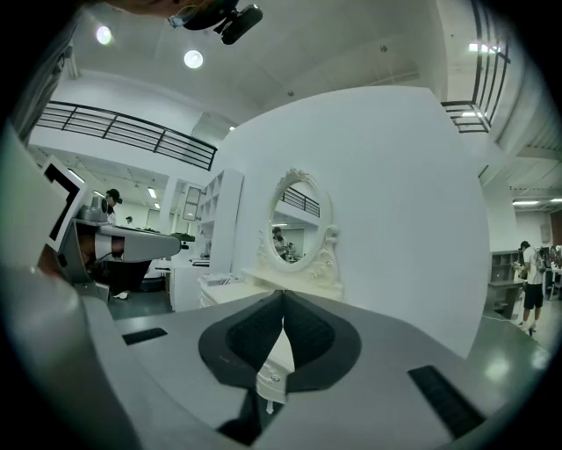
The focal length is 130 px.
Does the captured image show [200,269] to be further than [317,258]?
Yes

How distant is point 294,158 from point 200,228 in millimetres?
1573

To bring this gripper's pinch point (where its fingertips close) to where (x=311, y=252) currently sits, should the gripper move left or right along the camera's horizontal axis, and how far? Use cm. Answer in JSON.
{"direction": "right", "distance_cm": 16.6}

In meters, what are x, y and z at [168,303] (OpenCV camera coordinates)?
(-1.701, 1.177, 1.436)

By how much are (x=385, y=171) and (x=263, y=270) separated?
992 mm

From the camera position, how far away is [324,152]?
829 millimetres

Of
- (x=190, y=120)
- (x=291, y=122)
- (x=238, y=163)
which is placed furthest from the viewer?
(x=190, y=120)

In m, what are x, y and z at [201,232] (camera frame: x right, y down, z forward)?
(-1.095, 0.104, 1.638)

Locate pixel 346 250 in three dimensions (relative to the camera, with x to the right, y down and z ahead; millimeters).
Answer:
(325, 128, 628)

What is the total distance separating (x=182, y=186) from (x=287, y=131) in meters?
3.53

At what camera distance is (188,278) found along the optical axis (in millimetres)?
1069

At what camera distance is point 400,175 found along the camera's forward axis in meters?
0.49

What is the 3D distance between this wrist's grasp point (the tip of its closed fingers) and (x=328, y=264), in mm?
603

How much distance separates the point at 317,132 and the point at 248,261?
4.138ft

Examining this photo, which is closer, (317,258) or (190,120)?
(317,258)

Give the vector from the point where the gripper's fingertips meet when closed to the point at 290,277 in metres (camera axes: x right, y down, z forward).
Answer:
(0.056, 0.274, 0.686)

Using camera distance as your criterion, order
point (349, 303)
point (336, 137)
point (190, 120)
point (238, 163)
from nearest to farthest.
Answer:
point (349, 303), point (336, 137), point (238, 163), point (190, 120)

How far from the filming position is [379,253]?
1.688 ft

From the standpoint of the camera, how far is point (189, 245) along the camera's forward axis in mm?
2186

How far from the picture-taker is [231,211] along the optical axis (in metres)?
1.47

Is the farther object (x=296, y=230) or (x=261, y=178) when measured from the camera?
(x=261, y=178)

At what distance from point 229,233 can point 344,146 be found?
1351 millimetres

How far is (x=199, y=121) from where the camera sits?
11.592 ft

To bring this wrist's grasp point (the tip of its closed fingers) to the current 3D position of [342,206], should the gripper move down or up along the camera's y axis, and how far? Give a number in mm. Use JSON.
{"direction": "up", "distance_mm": 155}

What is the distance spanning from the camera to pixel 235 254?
138.5 centimetres

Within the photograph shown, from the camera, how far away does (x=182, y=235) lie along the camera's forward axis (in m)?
2.21

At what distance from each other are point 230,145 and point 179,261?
8.168 feet
